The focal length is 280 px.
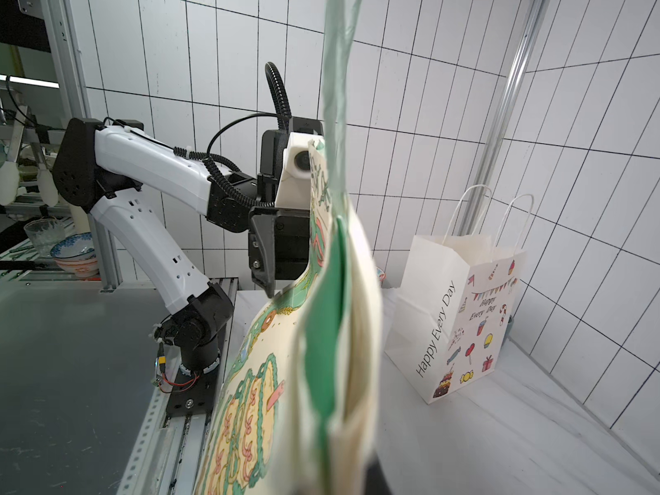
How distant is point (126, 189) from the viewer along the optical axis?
16.69 inches

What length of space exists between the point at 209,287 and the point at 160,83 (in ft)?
1.358

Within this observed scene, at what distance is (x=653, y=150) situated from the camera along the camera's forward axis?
472 mm

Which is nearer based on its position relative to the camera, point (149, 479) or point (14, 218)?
point (149, 479)

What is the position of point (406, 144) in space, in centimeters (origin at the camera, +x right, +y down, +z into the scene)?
(20.9, -26.2, 75.1)

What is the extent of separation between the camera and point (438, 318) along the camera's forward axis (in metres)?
0.487

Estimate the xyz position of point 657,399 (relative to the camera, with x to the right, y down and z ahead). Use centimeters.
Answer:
(56.9, 24.6, 46.0)

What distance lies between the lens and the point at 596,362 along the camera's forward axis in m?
0.549

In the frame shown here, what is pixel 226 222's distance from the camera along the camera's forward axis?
384 mm

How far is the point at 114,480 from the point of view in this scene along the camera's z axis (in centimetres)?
36.5

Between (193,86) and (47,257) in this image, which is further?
(47,257)

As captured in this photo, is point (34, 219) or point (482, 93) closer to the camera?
point (482, 93)

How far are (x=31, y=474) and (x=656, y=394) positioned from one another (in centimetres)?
95.1

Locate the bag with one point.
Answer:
[327, 343]

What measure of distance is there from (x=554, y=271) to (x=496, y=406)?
1.084 feet

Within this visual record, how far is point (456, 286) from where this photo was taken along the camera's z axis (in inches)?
17.64

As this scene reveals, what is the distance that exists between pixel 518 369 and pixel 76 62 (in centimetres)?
107.9

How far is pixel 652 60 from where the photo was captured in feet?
1.557
